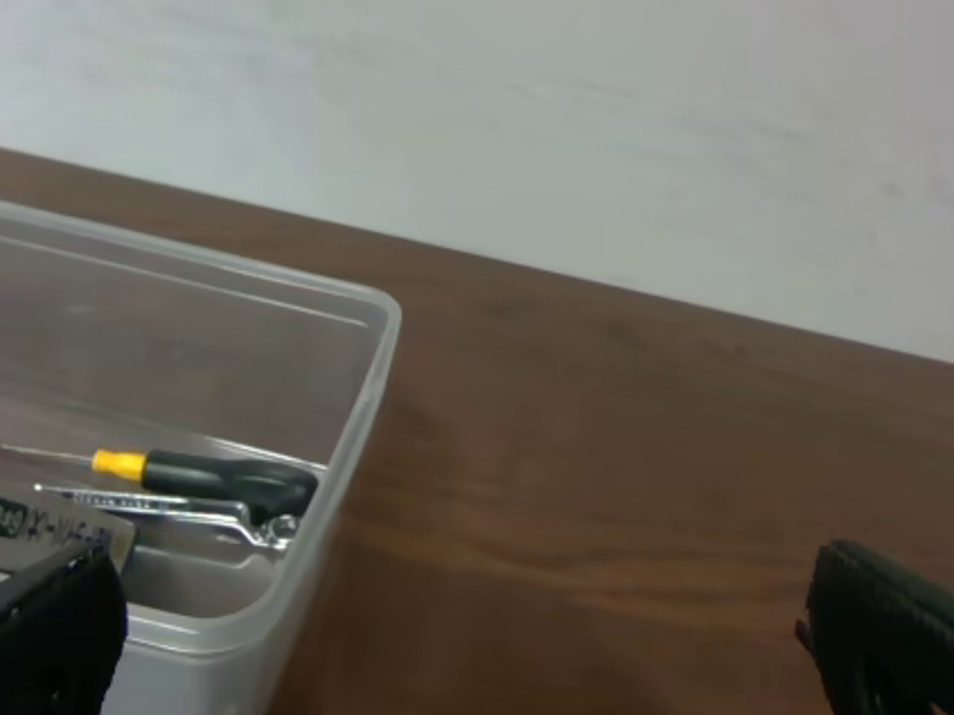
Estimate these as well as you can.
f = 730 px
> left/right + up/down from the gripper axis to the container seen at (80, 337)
Left: 178 mm and down: 74 mm
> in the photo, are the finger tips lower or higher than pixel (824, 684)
Higher
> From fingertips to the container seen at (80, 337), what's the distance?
309 mm
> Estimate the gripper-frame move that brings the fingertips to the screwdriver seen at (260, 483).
Left: 85 mm, down: 122 mm and forward: 194 mm
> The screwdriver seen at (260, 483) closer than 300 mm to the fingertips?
Yes
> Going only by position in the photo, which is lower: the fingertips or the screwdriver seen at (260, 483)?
The fingertips
